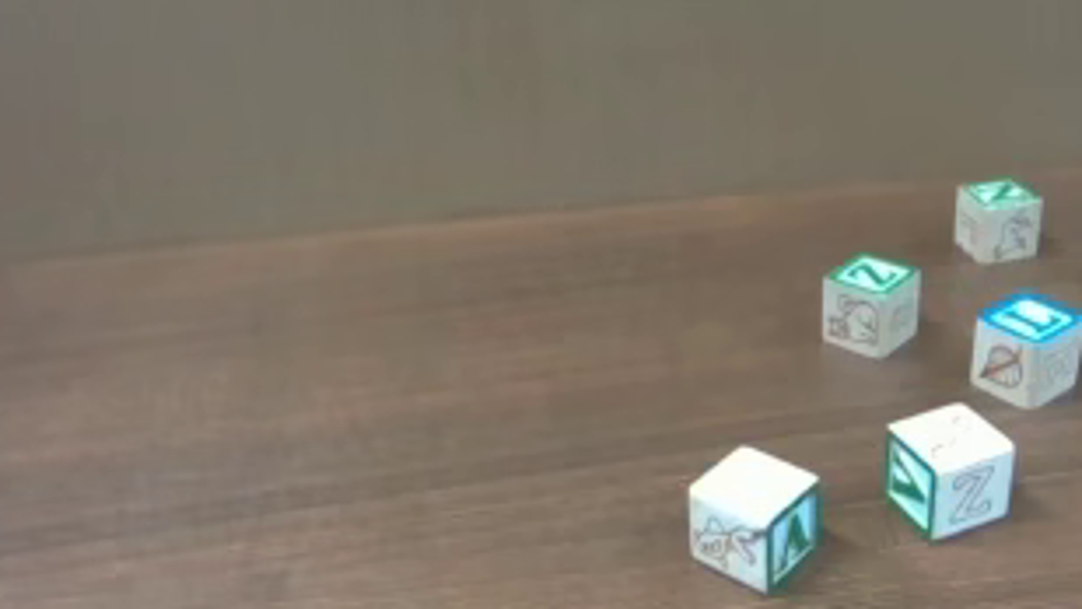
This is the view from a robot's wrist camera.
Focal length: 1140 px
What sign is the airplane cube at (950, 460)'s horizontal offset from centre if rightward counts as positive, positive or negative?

positive

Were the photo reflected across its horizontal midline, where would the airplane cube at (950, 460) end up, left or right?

right

